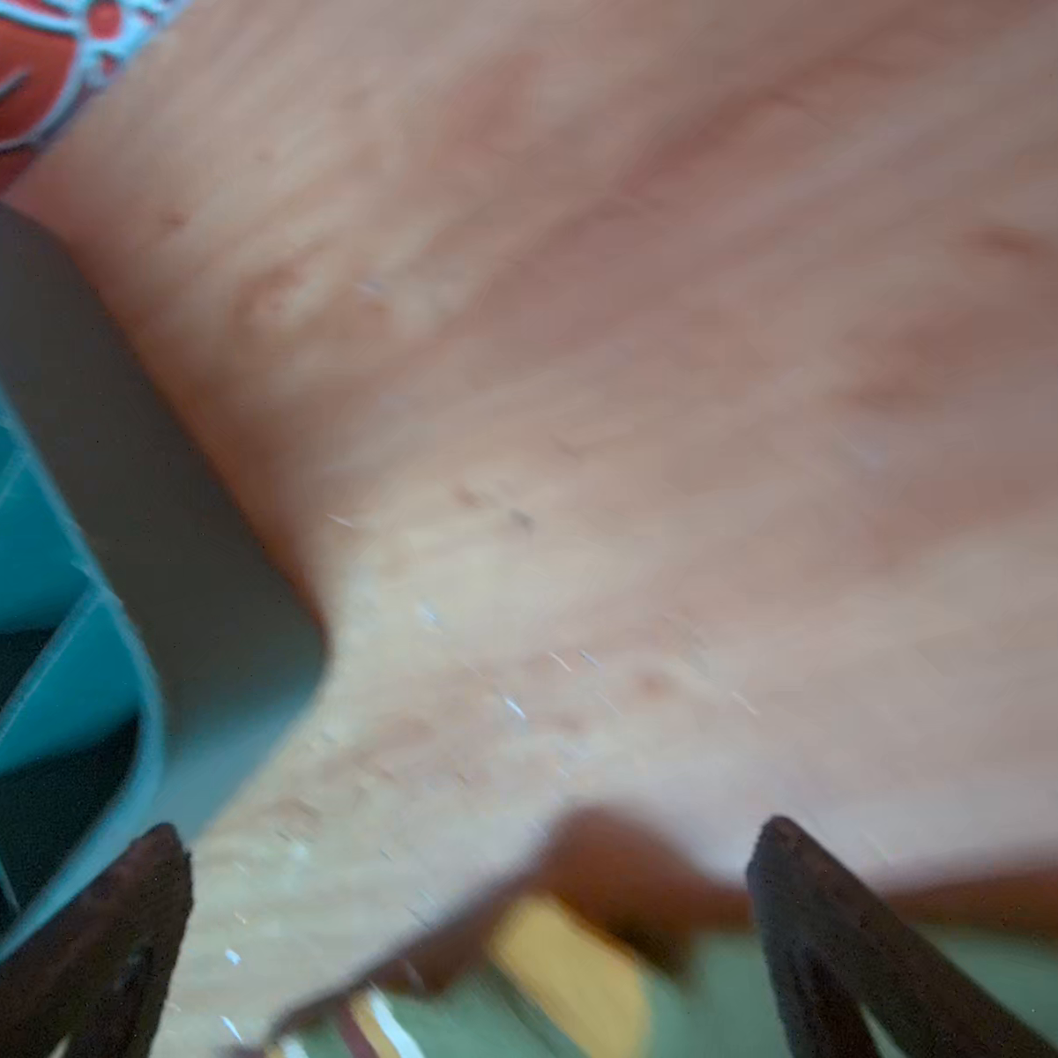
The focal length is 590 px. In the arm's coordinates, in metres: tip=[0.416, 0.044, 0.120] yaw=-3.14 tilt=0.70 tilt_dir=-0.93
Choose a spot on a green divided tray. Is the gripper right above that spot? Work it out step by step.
Green divided tray: pixel (8, 644)
Spot straight below the gripper: (610, 708)
Gap right in the image ~ -0.247 m
Gap up in the image ~ 0.009 m
Image right, in the arm's axes = (cos(yaw), sin(yaw)) = (cos(-3.14), sin(-3.14)) = (-1.000, -0.002)
Image up, in the arm's axes = (-sin(yaw), cos(yaw)) = (0.002, -1.000)
Move = gap right * image right + gap up * image up = -0.247 * (-1.000, -0.002) + 0.009 * (0.002, -1.000) = (0.247, -0.009) m
Goal = tip + move = (0.416, 0.044) + (0.247, -0.009) = (0.663, 0.035) m
Distance to move = sqrt(0.247**2 + (-0.009)**2) = 0.247 m
Lined up (within 0.02 m)? 0.247 >= 0.02, so no
